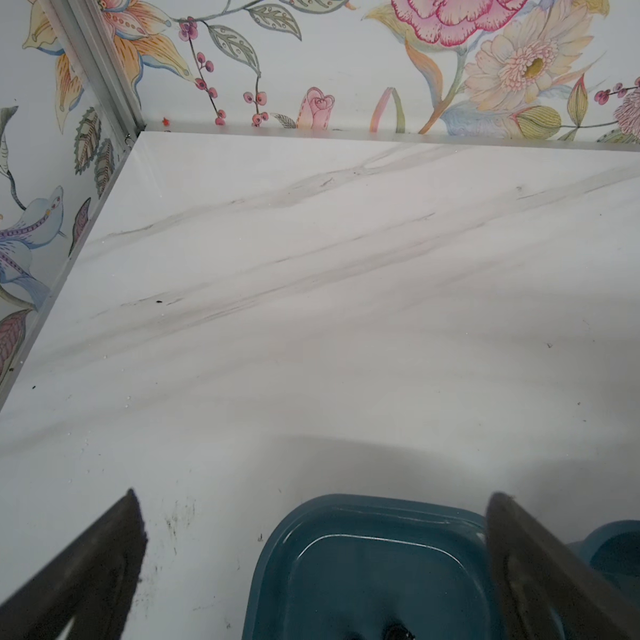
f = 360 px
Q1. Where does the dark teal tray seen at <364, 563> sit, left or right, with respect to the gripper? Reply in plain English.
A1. To reach the dark teal tray seen at <364, 563>, the hand has to go right.

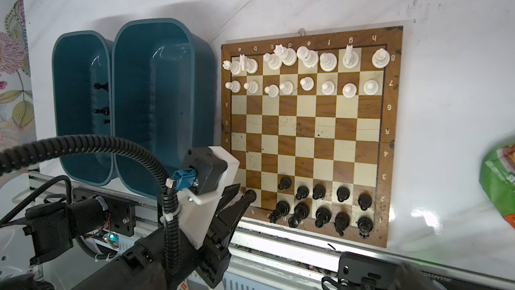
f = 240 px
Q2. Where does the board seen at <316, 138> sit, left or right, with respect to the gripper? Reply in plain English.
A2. To reach the board seen at <316, 138>, the hand has to go right.

